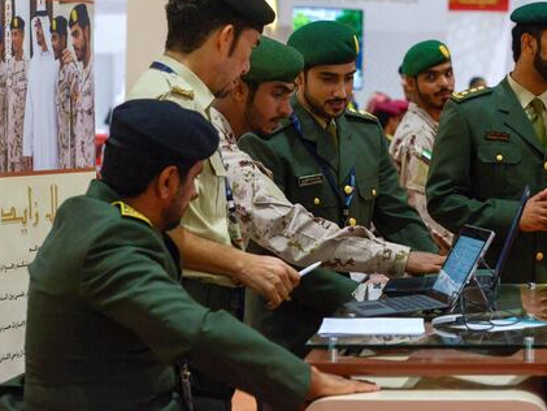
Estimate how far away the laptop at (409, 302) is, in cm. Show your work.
Endpoints: (354, 317), (487, 229)
Physical size ≈ 34.6 cm
Size in pixels = √((487 − 354)² + (317 − 229)²) = 159 px
Focal length ≈ 1290 px
Distance = focal length × physical size ÷ size in pixels = 1290 × 34.6 ÷ 159 = 280.7 cm
